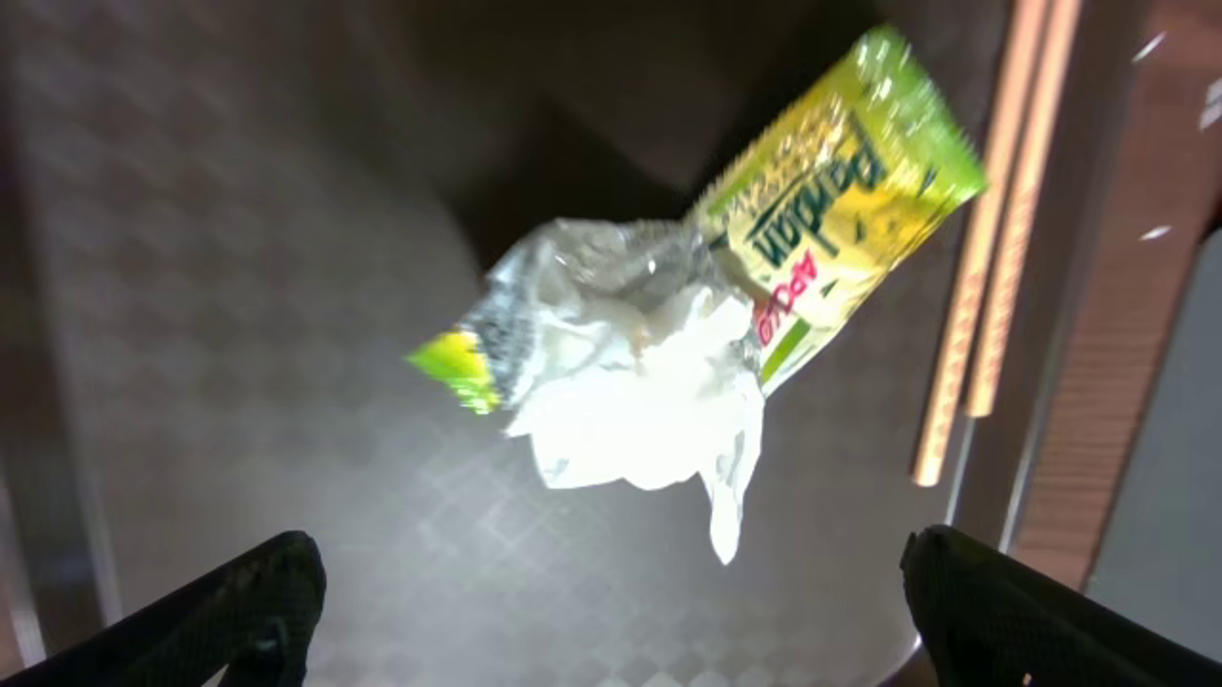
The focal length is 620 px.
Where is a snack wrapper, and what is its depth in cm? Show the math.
Location: (854, 174)
Opposite edges: (758, 138), (888, 270)
Apparent size = sqrt((888 - 758)^2 + (270 - 138)^2) = 185 px
Physical size ≈ 5.2 cm
Depth = focal length * physical size / apparent size = 620 * 5.2 / 185 = 17.4 cm
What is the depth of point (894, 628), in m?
0.227
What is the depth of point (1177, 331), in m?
0.209
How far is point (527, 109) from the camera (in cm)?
16.0
